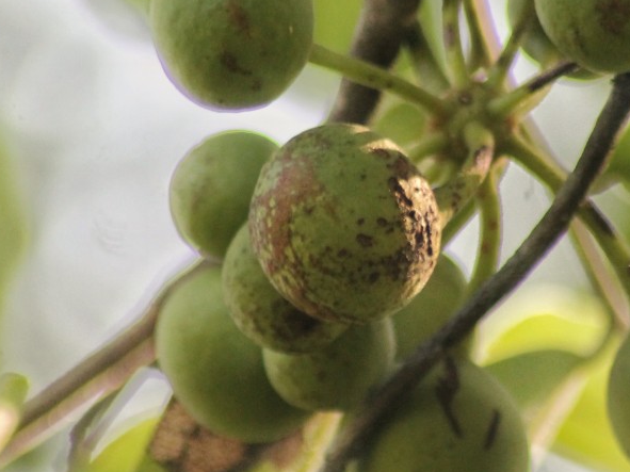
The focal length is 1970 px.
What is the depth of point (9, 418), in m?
0.28
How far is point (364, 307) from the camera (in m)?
0.21
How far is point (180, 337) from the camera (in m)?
0.25
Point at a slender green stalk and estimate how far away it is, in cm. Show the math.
Pixel: (374, 77)
Opposite edges: (310, 51), (445, 108)
Size in the image = √((445 − 310)² + (108 − 51)²) = 147 px
Real size ≈ 1.8 cm
Depth = focal length × real size ÷ size in the image = 1970 × 1.8 ÷ 147 = 24.1 cm
